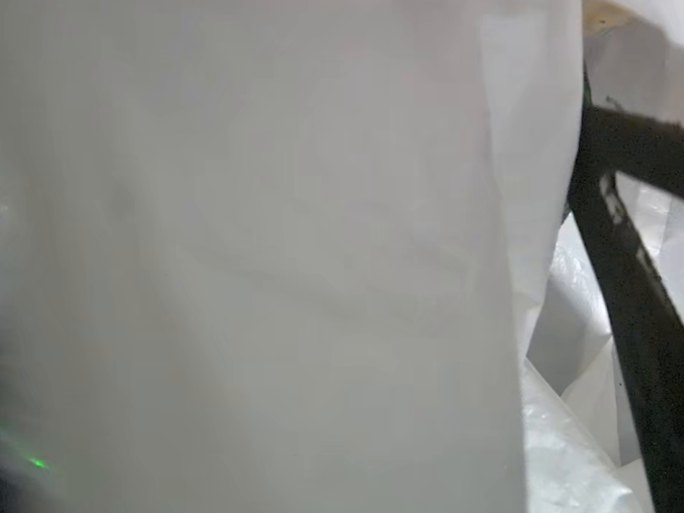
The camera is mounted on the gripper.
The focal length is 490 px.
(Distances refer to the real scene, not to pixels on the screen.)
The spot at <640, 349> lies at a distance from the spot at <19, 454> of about 16.2 cm.
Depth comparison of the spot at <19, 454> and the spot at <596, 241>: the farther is the spot at <19, 454>.
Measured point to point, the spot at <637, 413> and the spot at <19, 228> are 15.3 cm apart.
